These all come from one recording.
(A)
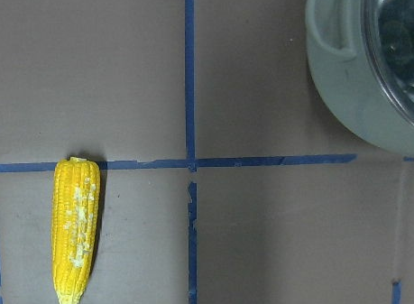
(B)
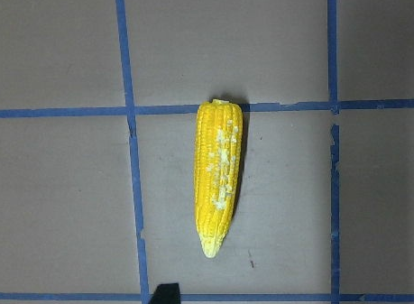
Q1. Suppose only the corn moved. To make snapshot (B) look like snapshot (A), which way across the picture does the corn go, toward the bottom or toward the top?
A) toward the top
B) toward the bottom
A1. B) toward the bottom

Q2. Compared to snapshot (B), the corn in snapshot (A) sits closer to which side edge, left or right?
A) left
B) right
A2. A) left

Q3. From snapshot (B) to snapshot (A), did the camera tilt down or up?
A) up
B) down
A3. A) up

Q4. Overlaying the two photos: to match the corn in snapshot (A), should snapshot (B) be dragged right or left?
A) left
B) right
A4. A) left

